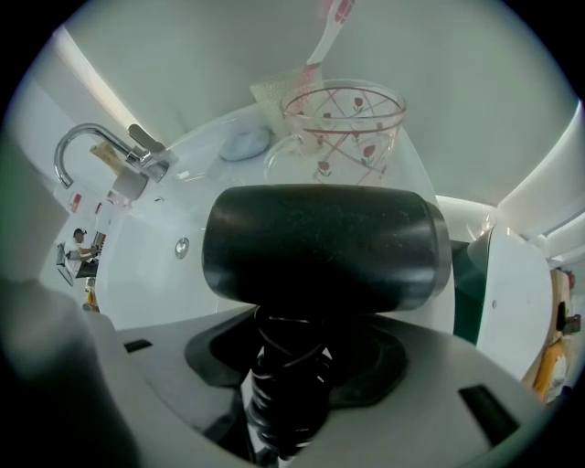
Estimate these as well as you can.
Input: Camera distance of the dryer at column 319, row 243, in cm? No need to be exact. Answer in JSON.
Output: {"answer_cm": 6}
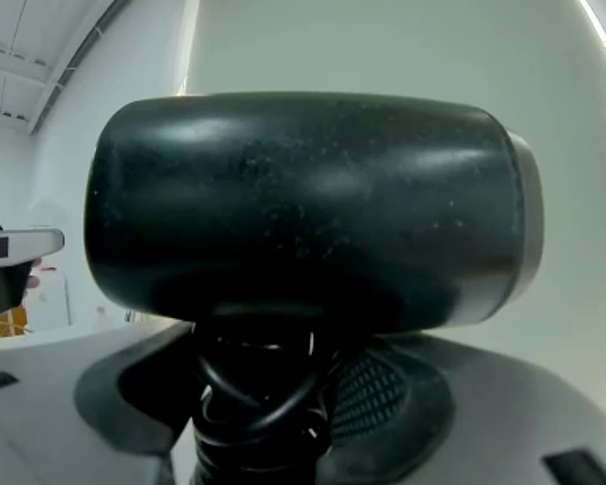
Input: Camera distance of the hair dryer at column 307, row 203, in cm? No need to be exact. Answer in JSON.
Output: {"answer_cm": 6}
